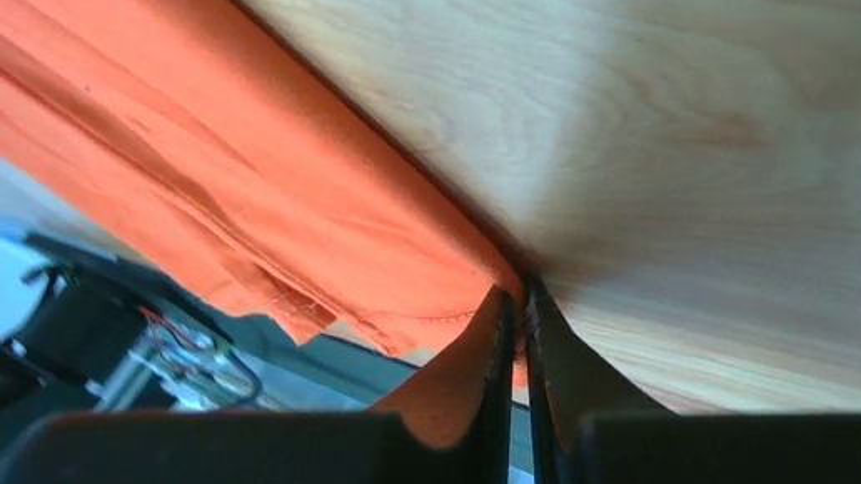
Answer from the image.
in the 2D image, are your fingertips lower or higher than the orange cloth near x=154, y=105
Lower

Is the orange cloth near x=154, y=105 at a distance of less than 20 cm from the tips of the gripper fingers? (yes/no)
Yes

